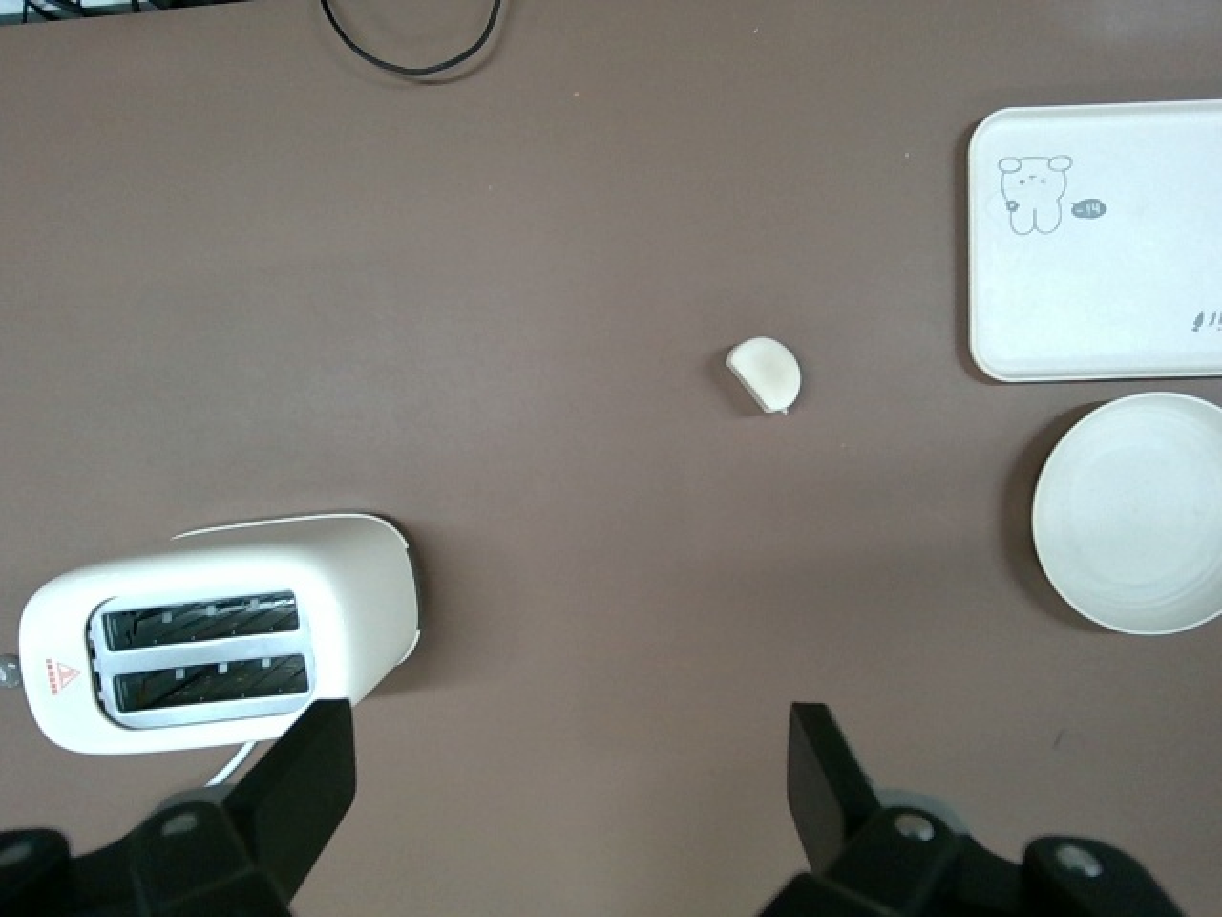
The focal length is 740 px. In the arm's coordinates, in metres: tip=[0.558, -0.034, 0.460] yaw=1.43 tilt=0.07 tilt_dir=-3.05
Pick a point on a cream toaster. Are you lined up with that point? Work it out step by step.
Cream toaster: at (210, 640)
Going straight down, the gripper lands at: (615, 530)
Gap right in the image ≈ -0.275 m
Gap up in the image ≈ -0.058 m
Image right, in the arm's axes = (cos(yaw), sin(yaw)) = (cos(1.43), sin(1.43)) = (0.140, 0.990)
Image up, in the arm's axes = (-sin(yaw), cos(yaw)) = (-0.990, 0.140)
Move = gap right × image right + gap up × image up = -0.275 × (0.140, 0.990) + (-0.058) × (-0.990, 0.140) = (0.019, -0.280) m
Goal = tip + move = (0.558, -0.034) + (0.019, -0.280) = (0.577, -0.314) m
Length of the move = √(0.019² + (-0.280)²) = 0.281 m
Lined up (within 0.02 m)? 0.281 ≥ 0.02, so no
